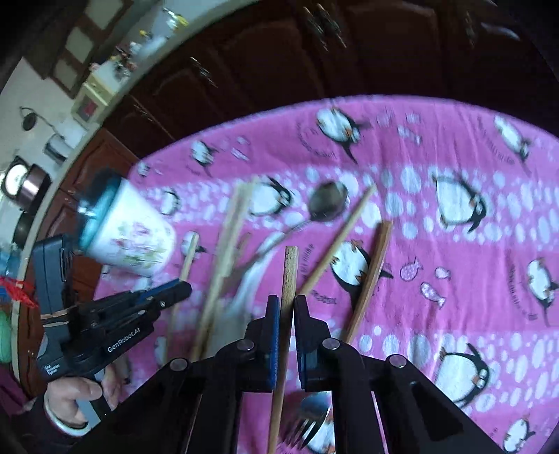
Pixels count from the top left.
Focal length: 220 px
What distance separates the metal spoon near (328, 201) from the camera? 19 centimetres
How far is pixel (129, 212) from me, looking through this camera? 20 centimetres
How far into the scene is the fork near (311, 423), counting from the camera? 12 centimetres
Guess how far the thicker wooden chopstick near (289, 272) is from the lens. 12 centimetres
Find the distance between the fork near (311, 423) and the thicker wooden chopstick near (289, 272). 11 centimetres
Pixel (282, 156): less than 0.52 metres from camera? Yes
